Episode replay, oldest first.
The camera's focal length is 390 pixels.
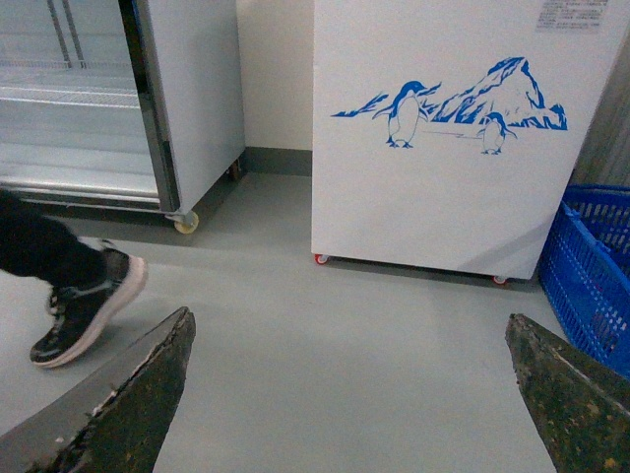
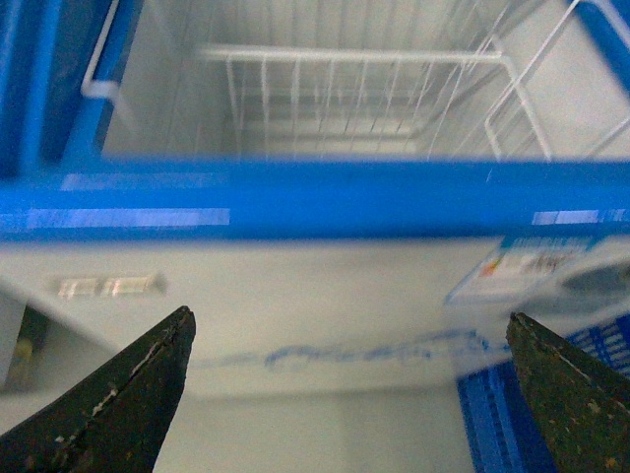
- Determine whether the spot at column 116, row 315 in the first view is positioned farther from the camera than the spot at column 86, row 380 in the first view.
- yes
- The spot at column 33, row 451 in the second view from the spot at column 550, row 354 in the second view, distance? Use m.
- Estimated: 0.095 meters.
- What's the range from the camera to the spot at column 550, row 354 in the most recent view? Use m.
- I'd estimate 0.083 meters.
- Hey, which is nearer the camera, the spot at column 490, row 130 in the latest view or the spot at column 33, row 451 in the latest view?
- The spot at column 33, row 451 in the latest view is closest.
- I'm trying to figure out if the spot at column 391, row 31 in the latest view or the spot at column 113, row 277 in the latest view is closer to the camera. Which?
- The closer one is the spot at column 113, row 277 in the latest view.
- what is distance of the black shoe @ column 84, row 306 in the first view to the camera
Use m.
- The black shoe @ column 84, row 306 in the first view sits about 0.752 meters away.
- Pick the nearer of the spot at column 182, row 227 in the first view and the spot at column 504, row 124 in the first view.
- Going with the spot at column 504, row 124 in the first view.
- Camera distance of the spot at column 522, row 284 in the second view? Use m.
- The depth is 0.238 meters.
